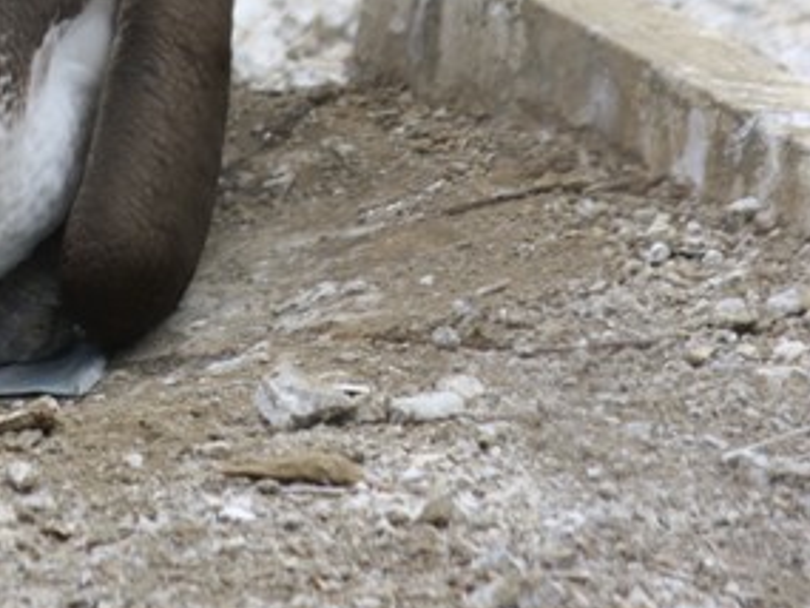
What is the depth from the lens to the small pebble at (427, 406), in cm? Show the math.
Edges: (387, 411), (467, 402)
Physical size parallel to the image plane: about 12.1 cm
Apparent size = sqrt((467 - 387)^2 + (411 - 402)^2) = 81 px
Focal length: about 5220 px
Depth = focal length * physical size / apparent size = 5220 * 12.1 / 81 = 779.8 cm
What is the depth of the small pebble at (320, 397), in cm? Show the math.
Edges: (254, 395), (360, 414)
Physical size parallel to the image plane: about 16.2 cm
Apparent size = sqrt((360 - 254)^2 + (414 - 395)^2) = 108 px
Depth = focal length * physical size / apparent size = 5220 * 16.2 / 108 = 783.0 cm
